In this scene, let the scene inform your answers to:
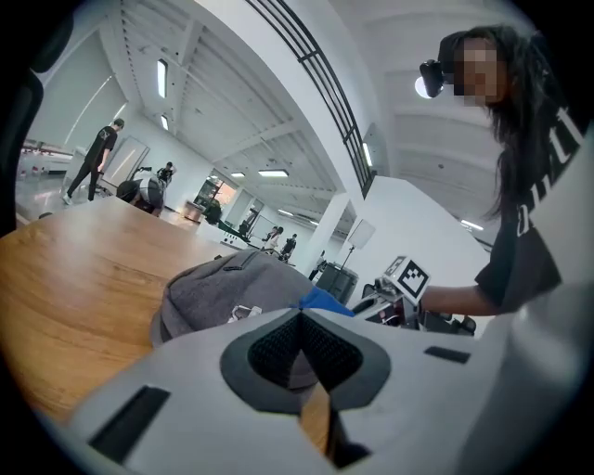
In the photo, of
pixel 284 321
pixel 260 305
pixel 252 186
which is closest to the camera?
pixel 284 321

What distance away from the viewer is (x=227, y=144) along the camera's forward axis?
3.111m

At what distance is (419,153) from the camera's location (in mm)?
2848

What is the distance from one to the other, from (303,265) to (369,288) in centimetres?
122.8

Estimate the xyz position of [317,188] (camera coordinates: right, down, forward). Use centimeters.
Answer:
(47.7, -129.0, 349.9)

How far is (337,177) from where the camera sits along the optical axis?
92.23 inches

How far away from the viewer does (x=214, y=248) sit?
2.277ft

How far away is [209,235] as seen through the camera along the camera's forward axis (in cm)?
337.8

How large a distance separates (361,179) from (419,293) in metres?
3.669

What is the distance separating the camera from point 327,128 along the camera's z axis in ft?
5.778

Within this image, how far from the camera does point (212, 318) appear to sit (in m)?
0.153

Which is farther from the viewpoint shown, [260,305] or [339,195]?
[339,195]

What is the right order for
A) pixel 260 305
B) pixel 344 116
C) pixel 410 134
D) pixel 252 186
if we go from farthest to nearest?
pixel 252 186 → pixel 410 134 → pixel 344 116 → pixel 260 305

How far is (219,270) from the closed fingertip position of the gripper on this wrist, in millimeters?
197

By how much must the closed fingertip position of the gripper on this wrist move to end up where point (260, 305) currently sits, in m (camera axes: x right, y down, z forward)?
(-0.073, 0.059, 0.106)

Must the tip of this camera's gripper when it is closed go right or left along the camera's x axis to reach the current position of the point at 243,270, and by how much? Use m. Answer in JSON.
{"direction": "left", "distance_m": 0.116}

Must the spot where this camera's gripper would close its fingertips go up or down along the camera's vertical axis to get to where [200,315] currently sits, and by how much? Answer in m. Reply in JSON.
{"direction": "down", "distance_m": 0.046}

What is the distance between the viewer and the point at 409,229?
251.1cm

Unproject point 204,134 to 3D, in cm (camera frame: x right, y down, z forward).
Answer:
(-267.6, -292.9, 297.5)

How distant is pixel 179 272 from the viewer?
12.40 inches

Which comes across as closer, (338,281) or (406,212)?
(338,281)

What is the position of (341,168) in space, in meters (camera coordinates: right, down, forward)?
(0.726, -1.227, 2.248)

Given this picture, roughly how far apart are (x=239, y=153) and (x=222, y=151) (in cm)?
84.5

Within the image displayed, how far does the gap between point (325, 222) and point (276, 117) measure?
2.046 meters

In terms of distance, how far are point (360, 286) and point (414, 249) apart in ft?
4.384

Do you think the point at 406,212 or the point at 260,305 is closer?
the point at 260,305

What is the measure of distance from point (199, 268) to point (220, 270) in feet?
0.129
